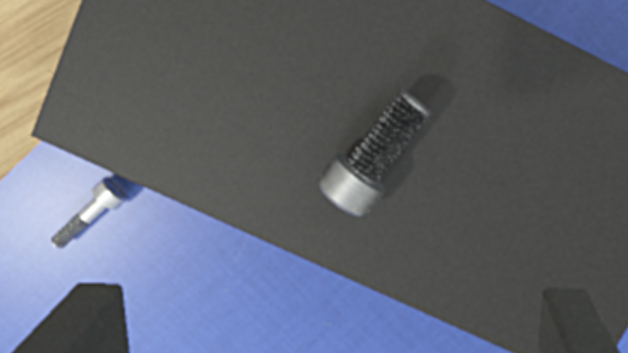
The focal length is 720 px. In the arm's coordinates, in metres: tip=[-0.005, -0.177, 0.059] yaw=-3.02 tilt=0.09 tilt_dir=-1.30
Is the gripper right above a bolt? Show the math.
Bolt: pixel (372, 157)
Going straight down, the gripper lands at: (368, 197)
Gap right in the image ≈ 0.001 m
Gap up in the image ≈ 0.011 m
Image right, in the arm's axes = (cos(yaw), sin(yaw)) = (cos(-3.02), sin(-3.02)) = (-0.993, -0.121)
Image up, in the arm's axes = (-sin(yaw), cos(yaw)) = (0.121, -0.993)
Move = gap right · image right + gap up · image up = 0.001 · (-0.993, -0.121) + 0.011 · (0.121, -0.993) = (0.000, -0.011) m
Goal = tip + move = (-0.005, -0.177) + (0.000, -0.011) = (-0.005, -0.188) m
Length of the move = √(0.000² + (-0.011)²) = 0.011 m
Lined up (within 0.02 m)? 0.011 < 0.02, so yes
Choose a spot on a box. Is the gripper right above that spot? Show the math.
Box: pixel (307, 59)
Going straight down, the gripper lands at: (368, 197)
Gap right in the image ≈ -0.019 m
Gap up in the image ≈ 0.039 m
Image right, in the arm's axes = (cos(yaw), sin(yaw)) = (cos(-3.02), sin(-3.02)) = (-0.993, -0.121)
Image up, in the arm's axes = (-sin(yaw), cos(yaw)) = (0.121, -0.993)
Move = gap right · image right + gap up · image up = -0.019 · (-0.993, -0.121) + 0.039 · (0.121, -0.993) = (0.024, -0.036) m
Goal = tip + move = (-0.005, -0.177) + (0.024, -0.036) = (0.019, -0.213) m
Length of the move = √(0.024² + (-0.036)²) = 0.043 m
Lined up (within 0.02 m)? 0.043 ≥ 0.02, so no
